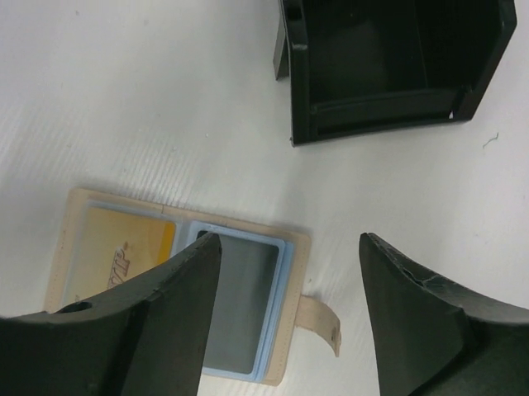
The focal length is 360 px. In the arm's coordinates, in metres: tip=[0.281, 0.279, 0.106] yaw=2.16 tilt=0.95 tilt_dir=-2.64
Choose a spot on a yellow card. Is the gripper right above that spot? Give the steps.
Yellow card: at (125, 243)
Going straight down, the gripper lands at: (272, 231)
Gap right in the image ≈ -0.095 m
Gap up in the image ≈ -0.007 m
Image right, in the arm's axes = (cos(yaw), sin(yaw)) = (cos(2.16), sin(2.16)) = (-0.556, 0.831)
Image up, in the arm's axes = (-sin(yaw), cos(yaw)) = (-0.831, -0.556)
Move = gap right × image right + gap up × image up = -0.095 × (-0.556, 0.831) + (-0.007) × (-0.831, -0.556) = (0.059, -0.075) m
Goal = tip + move = (0.281, 0.279) + (0.059, -0.075) = (0.340, 0.204) m
Distance to move = √(0.059² + (-0.075)²) = 0.095 m
Lined up (within 0.02 m)? 0.095 ≥ 0.02, so no
